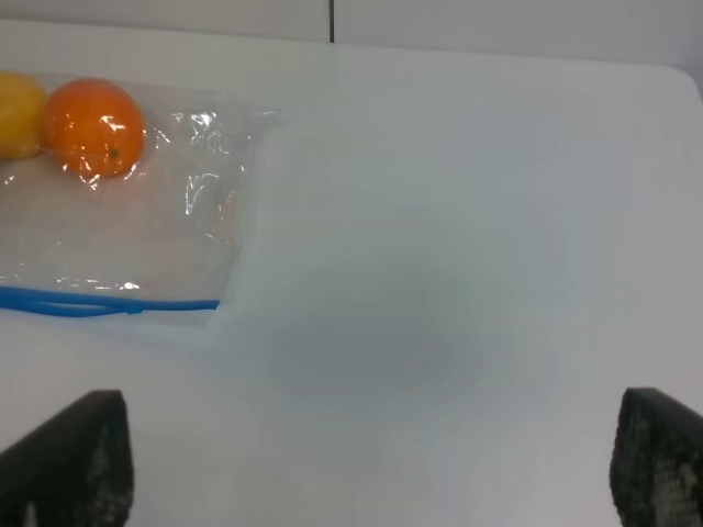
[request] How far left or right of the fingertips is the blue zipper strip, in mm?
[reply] left: 219 mm
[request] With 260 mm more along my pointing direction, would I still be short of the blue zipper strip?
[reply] yes
